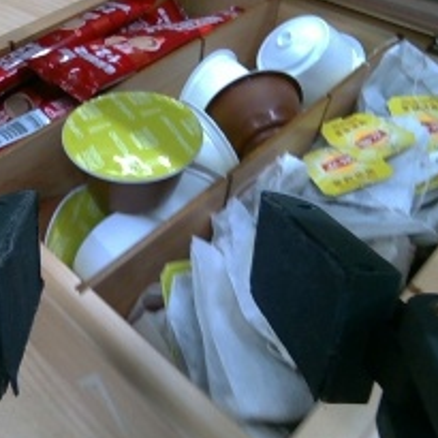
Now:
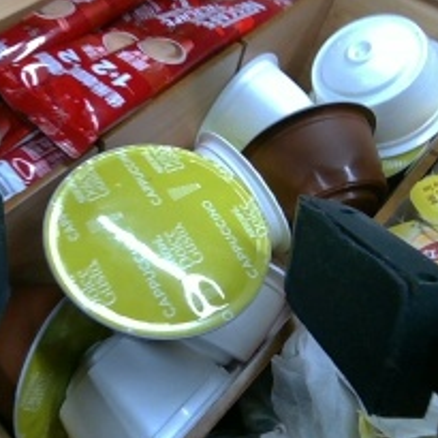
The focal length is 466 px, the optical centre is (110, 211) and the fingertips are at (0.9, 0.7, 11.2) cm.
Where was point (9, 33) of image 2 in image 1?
[41, 39]
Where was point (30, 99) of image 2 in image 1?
[55, 72]
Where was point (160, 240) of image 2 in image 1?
[132, 135]
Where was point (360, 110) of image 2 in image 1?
[283, 75]
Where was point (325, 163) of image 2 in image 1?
[256, 109]
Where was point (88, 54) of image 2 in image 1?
[94, 48]
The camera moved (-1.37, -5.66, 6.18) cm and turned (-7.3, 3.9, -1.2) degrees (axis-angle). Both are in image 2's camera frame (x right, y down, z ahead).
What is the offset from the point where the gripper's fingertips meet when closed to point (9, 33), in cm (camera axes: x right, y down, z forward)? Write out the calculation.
In image 1: (41, 39)
Lens distortion: small
Corrected for the turn = (41, 39) rotated by (7.3, -3.9, 1.2) degrees = (8, -37)
Disparity in y = -37 − 33 = -70 px
Pixels from centre = -37 − 211 = -248 px
Depth = (focal length × move down − pixels from centre × move ahead) / disparity = (466 × (-5.66) − (-248) × 6.18) / (-70) = (-2637.56 − (-1532.64)) / (-70) = -1104.92 / (-70) = 15.8 cm
Right of the camera = (x − centre x) × depth / focal length = (9 − 110) × 15.8 / 466 = -3.4 cm
Down from the camera = (y − centre y) × depth / focal length = (33 − 211) × 15.8 / 466 = -6.0 cm
Offset = (right, down, depth) − fingertips = (-3.4, -6.0, 15.8) − (0.9, 0.7, 11.2) = (-4.3, -6.7, 4.6) cm
Between the fingers? no
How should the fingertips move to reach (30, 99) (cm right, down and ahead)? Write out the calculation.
In image 1: (55, 72)
Lens distortion: small
Corrected for the turn = (55, 72) rotated by (7.3, -3.9, 1.2) degrees = (23, 1)
Disparity in y = 1 − 99 = -98 px
Pixels from centre = 1 − 211 = -210 px
Depth = (focal length × move down − pixels from centre × move ahead) / disparity = (466 × (-5.66) − (-210) × 6.18) / (-98) = (-2637.56 − (-1297.8)) / (-98) = -1339.76 / (-98) = 13.7 cm
Right of the camera = (x − centre x) × depth / focal length = (30 − 110) × 13.7 / 466 = -2.4 cm
Down from the camera = (y − centre y) × depth / focal length = (99 − 211) × 13.7 / 466 = -3.3 cm
Offset = (right, down, depth) − fingertips = (-2.4, -3.3, 13.7) − (0.9, 0.7, 11.2) = (-3.3, -4.0, 2.5) cm
Between the fingers? no
